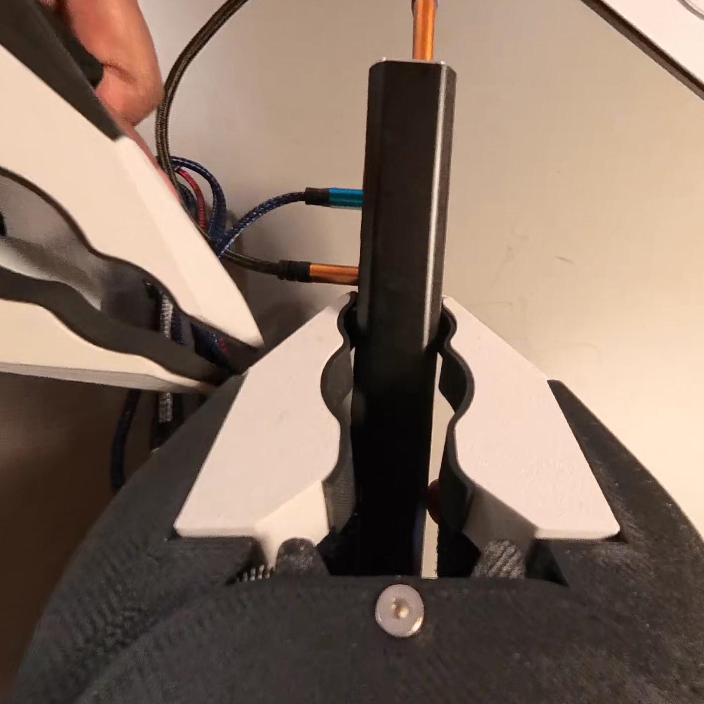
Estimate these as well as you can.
Query: The blue plug seen at (342, 199) vs the black USB hub seen at (406, 167): is the first one nearer the camera? Reply YES or NO.
Result: NO
Query: How distant is the orange plug seen at (331, 271) from the black USB hub seen at (406, 167)?
Result: 4.5 cm
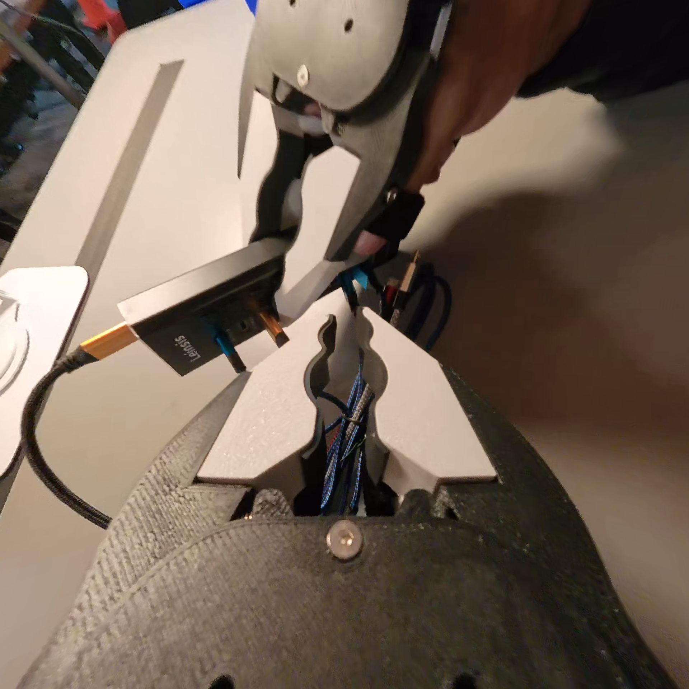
Query: The hub seen at (201, 294) vs the gold plug seen at (410, 276): is the first one nearer the camera? Reply YES or NO.
Result: YES
Query: How distant is the spot at pixel (64, 130) from the hub seen at (201, 294)?
Result: 364.4 cm
